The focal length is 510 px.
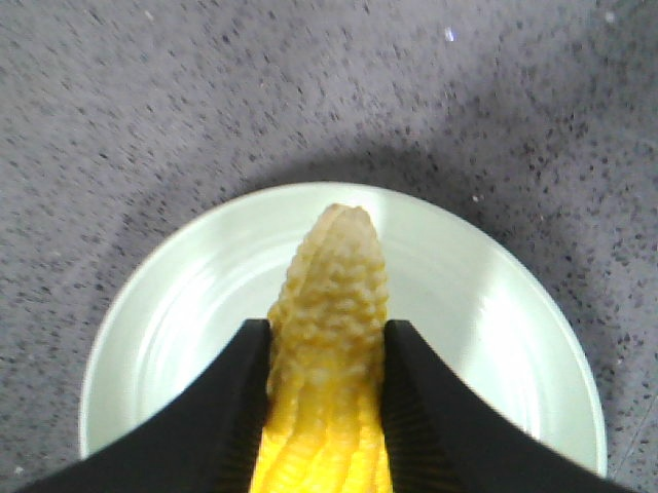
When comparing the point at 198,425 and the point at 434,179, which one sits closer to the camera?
the point at 198,425

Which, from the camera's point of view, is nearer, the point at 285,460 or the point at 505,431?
the point at 505,431

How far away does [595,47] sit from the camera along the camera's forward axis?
186 millimetres

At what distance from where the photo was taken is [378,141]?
0.213 metres

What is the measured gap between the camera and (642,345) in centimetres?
18.5

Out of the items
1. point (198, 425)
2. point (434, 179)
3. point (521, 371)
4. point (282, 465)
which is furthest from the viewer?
point (434, 179)

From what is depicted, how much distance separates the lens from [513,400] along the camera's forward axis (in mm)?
179

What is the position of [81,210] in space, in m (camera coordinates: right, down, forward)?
(-0.108, -0.008, 0.220)

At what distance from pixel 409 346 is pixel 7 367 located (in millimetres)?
197

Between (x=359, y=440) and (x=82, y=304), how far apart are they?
6.49 inches

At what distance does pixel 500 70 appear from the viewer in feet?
0.628

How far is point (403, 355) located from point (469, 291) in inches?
3.43

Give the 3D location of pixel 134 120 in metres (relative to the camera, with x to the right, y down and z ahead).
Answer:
(-0.083, -0.046, 0.214)

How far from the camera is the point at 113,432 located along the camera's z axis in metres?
0.202

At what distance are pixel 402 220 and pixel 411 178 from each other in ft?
0.109

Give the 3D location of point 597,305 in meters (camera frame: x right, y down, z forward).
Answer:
(0.097, 0.028, 0.188)

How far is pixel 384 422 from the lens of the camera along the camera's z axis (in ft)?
0.357

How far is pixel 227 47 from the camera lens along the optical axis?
0.206 metres

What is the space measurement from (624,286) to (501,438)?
0.465 feet

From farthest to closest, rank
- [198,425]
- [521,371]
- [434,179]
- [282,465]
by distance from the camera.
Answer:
[434,179] > [521,371] > [282,465] > [198,425]

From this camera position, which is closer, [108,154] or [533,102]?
[533,102]

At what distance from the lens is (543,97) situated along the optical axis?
7.45 inches

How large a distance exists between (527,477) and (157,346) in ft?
0.559
